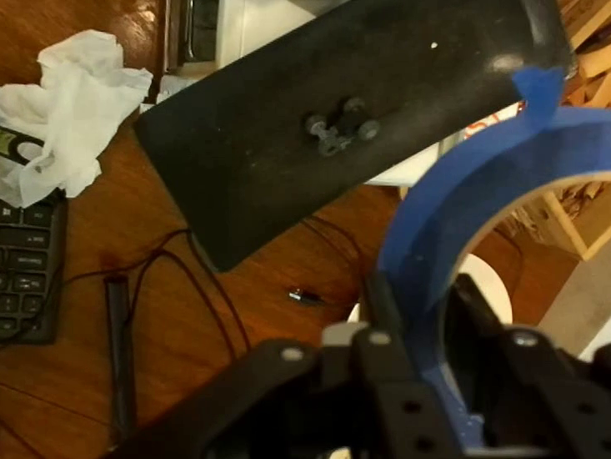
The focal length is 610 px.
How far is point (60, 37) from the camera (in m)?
0.498
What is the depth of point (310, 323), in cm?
65.0
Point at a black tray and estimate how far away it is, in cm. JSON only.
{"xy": [416, 56], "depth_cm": 36.6}
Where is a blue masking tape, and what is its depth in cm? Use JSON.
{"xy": [598, 143], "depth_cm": 14.8}
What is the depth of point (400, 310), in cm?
16.2
